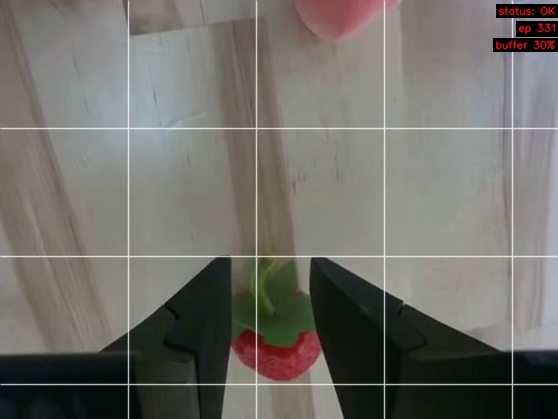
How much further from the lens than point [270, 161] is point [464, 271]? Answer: About 3 cm.
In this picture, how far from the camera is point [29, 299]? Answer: Estimated at 13 cm.
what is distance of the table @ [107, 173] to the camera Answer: I'd estimate 12 cm.
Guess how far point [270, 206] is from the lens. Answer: Estimated at 14 cm.
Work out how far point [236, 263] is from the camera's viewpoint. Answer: The depth is 14 cm.
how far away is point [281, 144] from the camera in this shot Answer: Depth: 13 cm.
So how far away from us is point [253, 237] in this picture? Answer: It's roughly 14 cm from the lens.
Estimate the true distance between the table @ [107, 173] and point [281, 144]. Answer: About 6 cm, straight-line.
